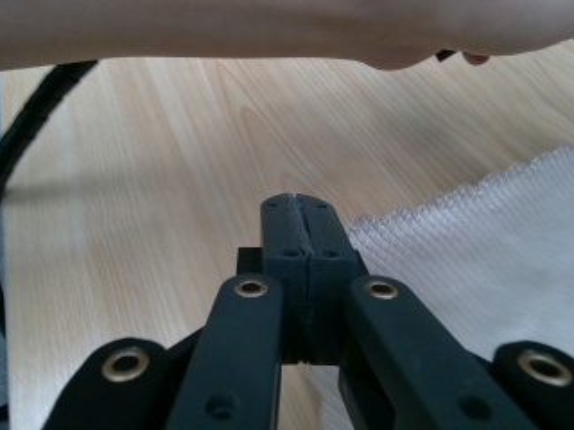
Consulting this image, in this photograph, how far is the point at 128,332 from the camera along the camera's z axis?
6.04 inches

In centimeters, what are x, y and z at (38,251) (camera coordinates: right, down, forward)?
(-11.4, 1.7, 17.0)

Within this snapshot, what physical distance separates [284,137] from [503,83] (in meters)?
0.168

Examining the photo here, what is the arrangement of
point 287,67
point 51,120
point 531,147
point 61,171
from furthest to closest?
point 287,67
point 531,147
point 51,120
point 61,171

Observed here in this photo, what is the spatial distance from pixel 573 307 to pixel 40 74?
326mm

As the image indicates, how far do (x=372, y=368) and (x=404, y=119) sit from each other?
0.213 m

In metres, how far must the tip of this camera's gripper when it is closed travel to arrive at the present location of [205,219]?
0.088

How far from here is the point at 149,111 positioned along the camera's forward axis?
0.761 ft

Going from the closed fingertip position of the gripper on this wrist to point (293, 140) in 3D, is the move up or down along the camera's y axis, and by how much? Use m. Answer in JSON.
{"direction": "up", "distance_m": 0.052}

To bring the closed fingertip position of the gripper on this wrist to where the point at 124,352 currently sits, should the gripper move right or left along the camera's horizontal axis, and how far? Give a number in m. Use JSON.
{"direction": "left", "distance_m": 0.027}

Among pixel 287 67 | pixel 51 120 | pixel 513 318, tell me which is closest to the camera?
pixel 513 318

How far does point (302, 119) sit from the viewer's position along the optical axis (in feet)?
0.790

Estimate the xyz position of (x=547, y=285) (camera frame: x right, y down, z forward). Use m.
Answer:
(0.121, 0.033, 0.188)

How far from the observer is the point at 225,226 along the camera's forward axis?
189 mm

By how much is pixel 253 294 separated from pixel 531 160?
226mm

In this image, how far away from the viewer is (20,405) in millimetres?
134

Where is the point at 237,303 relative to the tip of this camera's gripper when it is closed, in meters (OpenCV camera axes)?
(-0.010, 0.007, -0.044)

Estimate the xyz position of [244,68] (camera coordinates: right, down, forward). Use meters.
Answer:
(-0.029, -0.100, 0.266)

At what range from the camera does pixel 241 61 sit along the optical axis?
10.65 inches

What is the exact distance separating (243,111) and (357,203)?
93mm

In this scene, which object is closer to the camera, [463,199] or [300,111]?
[463,199]

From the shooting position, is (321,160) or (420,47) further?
(321,160)

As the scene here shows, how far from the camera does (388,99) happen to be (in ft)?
0.853

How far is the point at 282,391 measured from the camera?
14.7 cm

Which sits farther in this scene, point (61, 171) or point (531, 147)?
point (531, 147)

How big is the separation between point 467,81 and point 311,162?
0.142m

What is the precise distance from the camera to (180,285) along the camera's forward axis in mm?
168
